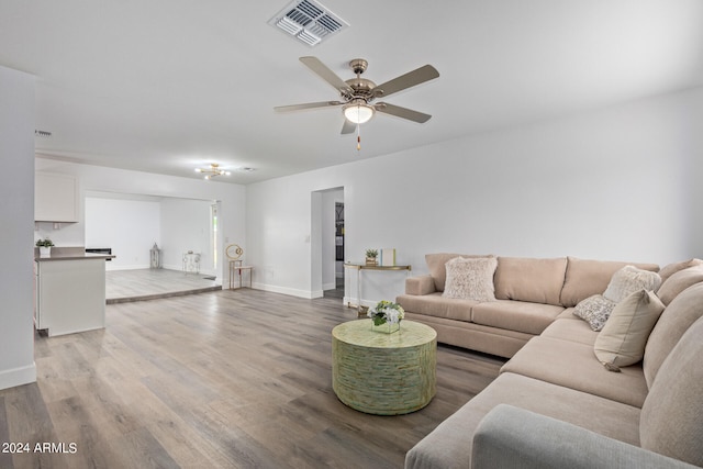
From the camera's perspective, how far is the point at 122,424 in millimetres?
2133

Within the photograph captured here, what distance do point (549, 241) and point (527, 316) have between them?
1176mm

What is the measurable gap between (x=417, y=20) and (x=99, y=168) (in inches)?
252

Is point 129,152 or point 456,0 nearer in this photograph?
point 456,0

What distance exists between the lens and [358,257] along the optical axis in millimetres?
5762

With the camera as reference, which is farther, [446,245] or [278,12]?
[446,245]

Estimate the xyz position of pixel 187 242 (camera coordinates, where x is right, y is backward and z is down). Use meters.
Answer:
(-5.35, -10.73, 0.25)

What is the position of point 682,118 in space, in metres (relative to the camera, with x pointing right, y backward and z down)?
(3.09, -3.08, -1.09)

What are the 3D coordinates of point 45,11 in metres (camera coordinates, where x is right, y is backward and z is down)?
(-1.81, -1.95, -1.32)

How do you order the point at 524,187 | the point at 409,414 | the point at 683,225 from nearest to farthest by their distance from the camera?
the point at 409,414 → the point at 683,225 → the point at 524,187

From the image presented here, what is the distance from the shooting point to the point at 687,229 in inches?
120

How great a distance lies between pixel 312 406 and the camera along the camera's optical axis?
92.6 inches

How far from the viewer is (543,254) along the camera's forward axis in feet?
12.5

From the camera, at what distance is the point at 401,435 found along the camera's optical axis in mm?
2008

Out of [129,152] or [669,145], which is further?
[129,152]

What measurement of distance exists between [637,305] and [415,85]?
6.09 feet

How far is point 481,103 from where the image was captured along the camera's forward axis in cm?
329

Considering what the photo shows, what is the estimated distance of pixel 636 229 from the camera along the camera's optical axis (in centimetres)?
326

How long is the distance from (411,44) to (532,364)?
2.19 m

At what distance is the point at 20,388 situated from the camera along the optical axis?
104 inches

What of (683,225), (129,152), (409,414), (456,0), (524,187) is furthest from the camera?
(129,152)

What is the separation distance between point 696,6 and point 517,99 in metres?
1.32

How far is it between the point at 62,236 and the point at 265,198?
12.1 feet
